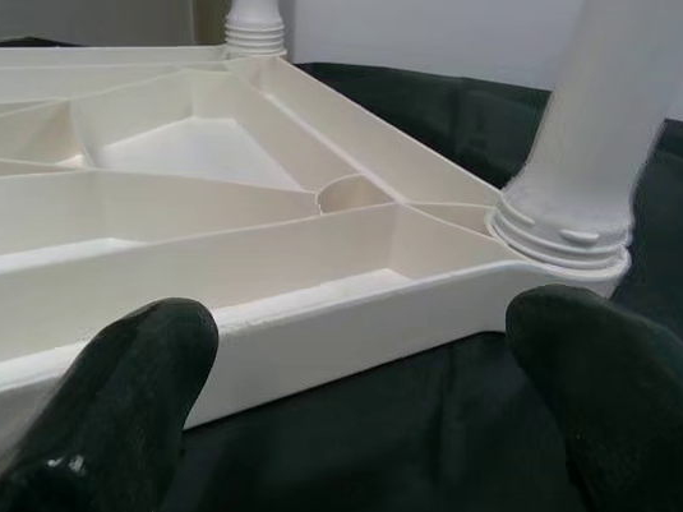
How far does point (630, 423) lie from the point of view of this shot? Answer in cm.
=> 7.1 cm
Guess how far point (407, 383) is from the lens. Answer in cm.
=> 18.1 cm
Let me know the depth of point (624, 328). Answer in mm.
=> 76 mm
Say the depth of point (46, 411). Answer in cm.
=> 6.0 cm
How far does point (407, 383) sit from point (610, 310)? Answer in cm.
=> 10.8 cm
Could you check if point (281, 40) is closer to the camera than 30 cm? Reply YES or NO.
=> NO
